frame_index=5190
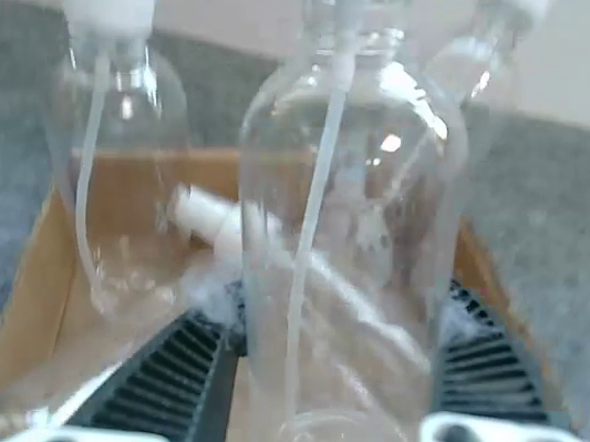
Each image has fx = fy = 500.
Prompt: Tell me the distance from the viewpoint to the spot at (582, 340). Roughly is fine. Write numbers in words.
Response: twenty-one centimetres

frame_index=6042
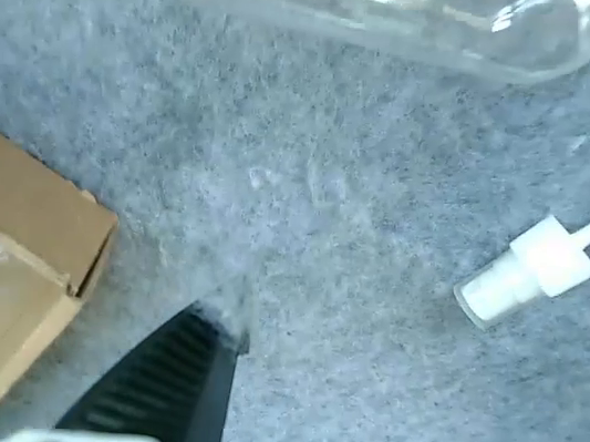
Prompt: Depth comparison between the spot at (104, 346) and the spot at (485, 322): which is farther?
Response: the spot at (104, 346)

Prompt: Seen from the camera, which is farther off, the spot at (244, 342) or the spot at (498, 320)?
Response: the spot at (498, 320)

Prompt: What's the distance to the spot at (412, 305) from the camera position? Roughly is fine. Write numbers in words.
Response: nineteen centimetres

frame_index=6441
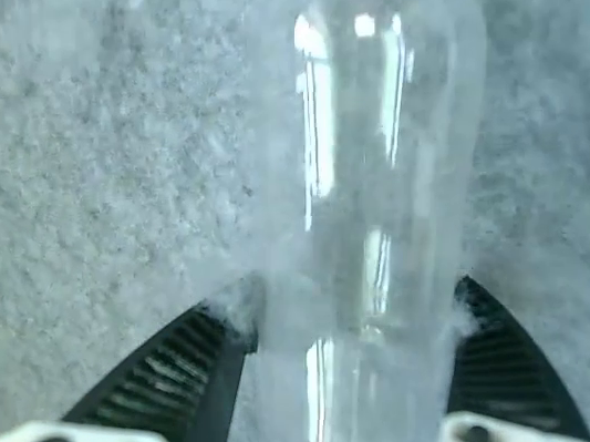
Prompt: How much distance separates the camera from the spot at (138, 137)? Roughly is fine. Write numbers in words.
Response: fourteen centimetres

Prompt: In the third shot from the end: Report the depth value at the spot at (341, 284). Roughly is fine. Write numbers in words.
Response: ten centimetres

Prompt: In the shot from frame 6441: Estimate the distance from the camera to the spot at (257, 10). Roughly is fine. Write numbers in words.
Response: twelve centimetres

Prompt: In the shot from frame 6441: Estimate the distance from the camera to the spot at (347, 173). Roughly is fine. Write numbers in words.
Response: twelve centimetres

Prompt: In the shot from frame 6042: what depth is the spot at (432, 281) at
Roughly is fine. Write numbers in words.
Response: eighteen centimetres

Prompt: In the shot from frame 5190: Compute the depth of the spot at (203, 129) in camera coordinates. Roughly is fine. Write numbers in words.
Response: twenty-eight centimetres

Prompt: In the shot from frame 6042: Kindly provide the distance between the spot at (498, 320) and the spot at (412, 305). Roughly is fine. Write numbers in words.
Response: three centimetres

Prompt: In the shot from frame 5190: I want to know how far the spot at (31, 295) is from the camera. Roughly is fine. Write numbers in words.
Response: fifteen centimetres

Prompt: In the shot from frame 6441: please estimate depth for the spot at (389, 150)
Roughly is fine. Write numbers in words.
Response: eleven centimetres

